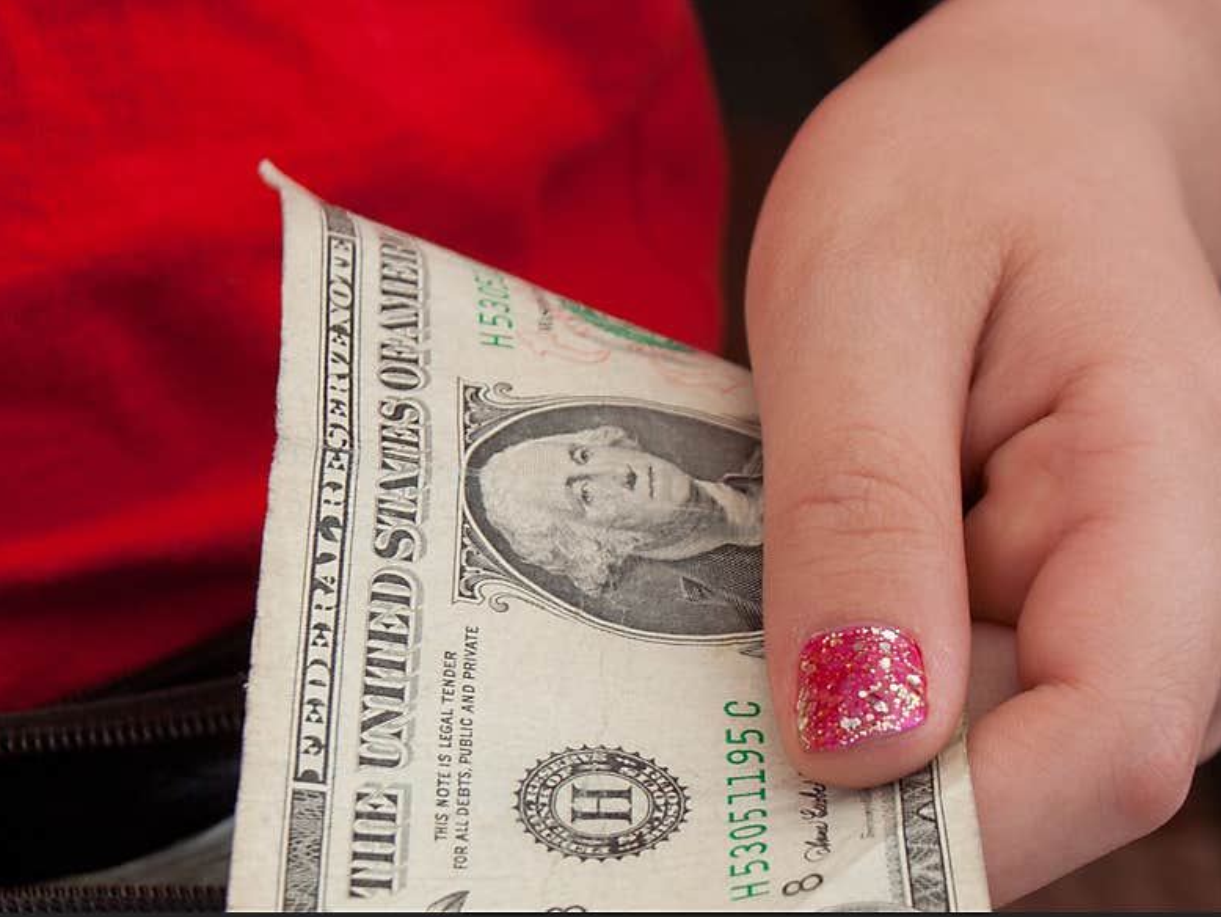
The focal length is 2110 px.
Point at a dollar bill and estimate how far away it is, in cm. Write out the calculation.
Location: (531, 617)
Endpoints: (267, 165), (738, 906)
Apparent span = sqrt((738 - 267)^2 + (906 - 165)^2) = 878 px
Real span ≈ 7.9 cm
Depth = focal length * real span / apparent span = 2110 * 7.9 / 878 = 19.0 cm
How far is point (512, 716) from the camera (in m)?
0.186
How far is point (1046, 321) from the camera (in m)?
0.194
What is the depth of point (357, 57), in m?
0.213
